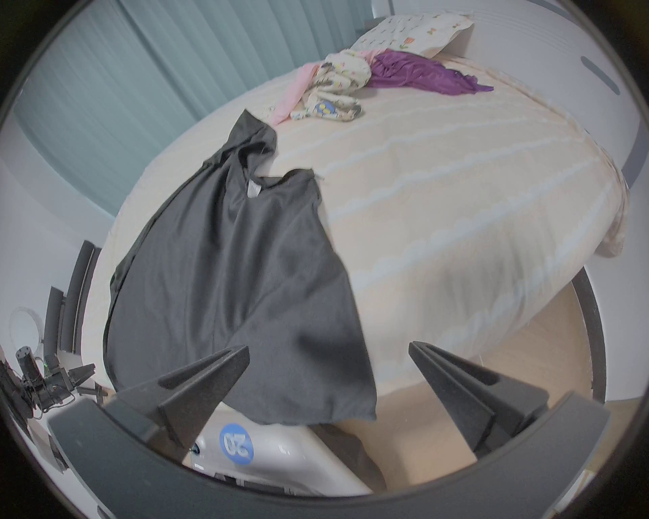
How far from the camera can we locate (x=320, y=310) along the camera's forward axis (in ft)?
0.47

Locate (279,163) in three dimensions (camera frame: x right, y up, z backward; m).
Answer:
(-0.070, 0.154, -0.252)

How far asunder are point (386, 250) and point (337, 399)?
13.1 cm

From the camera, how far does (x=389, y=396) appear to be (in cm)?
11.3

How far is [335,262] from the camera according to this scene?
0.16 meters

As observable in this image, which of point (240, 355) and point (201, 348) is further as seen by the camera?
point (201, 348)

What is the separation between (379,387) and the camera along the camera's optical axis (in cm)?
11.5

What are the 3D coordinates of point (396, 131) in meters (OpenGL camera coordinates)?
(0.110, 0.193, -0.216)

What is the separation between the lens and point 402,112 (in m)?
0.24

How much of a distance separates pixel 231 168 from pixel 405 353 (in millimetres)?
345

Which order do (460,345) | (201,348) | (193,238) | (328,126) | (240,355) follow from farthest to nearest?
(328,126) > (193,238) > (201,348) > (460,345) > (240,355)

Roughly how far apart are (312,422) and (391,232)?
0.18 m

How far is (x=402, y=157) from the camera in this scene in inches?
7.51

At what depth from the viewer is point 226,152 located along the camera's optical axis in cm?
29.3

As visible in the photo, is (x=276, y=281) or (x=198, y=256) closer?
(x=276, y=281)

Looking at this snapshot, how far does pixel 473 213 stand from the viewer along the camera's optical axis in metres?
0.14

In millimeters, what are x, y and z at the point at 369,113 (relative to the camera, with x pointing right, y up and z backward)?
(83, 267, -256)

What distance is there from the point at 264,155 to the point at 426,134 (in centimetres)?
25.2

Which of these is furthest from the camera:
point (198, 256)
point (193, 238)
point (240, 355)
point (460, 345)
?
point (193, 238)

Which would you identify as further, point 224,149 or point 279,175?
point 224,149

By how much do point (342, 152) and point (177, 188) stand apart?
419 millimetres

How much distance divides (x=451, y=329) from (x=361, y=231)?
0.12m

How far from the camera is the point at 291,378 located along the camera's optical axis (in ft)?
0.42
